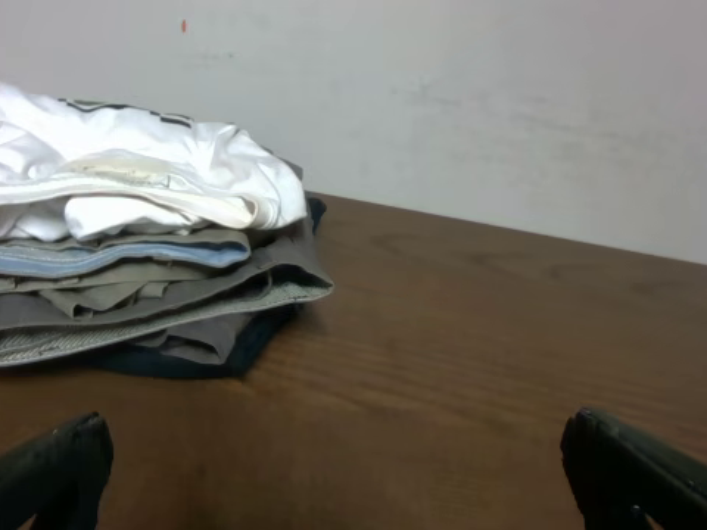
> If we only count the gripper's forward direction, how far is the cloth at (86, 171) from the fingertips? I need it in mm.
229mm
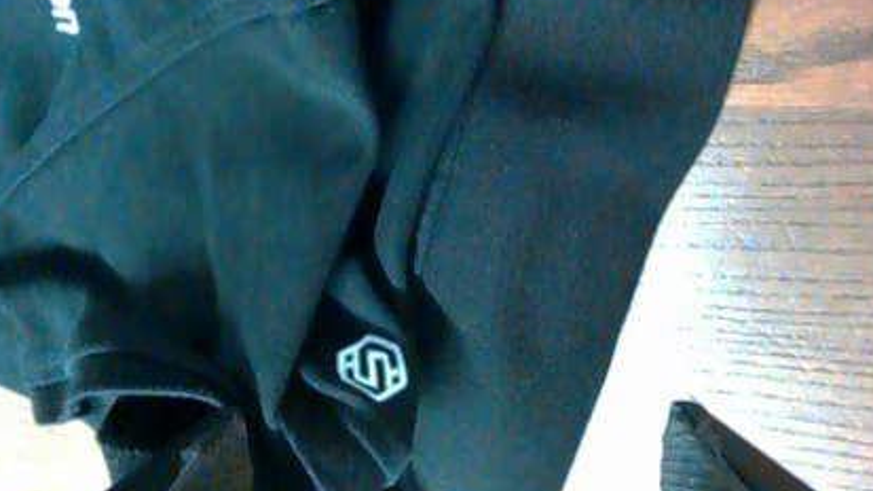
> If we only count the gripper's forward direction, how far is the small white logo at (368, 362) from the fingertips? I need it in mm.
73mm
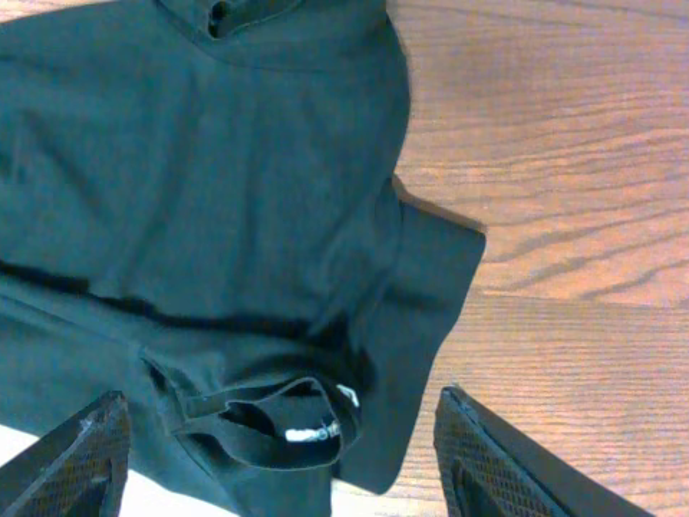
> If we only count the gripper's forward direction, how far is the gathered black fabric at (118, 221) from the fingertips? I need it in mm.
250mm
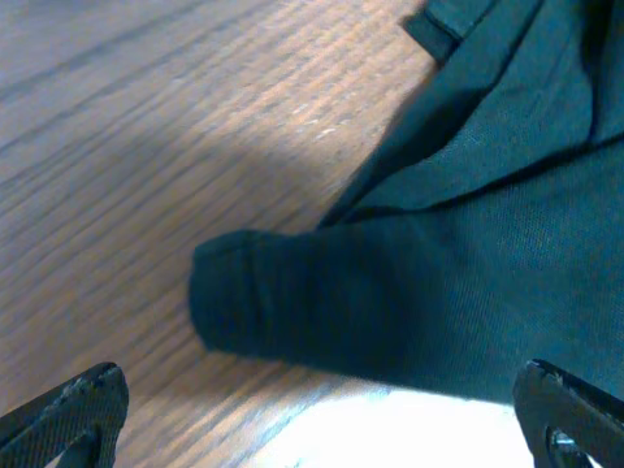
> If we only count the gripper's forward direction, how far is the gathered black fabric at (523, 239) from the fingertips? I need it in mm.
59mm
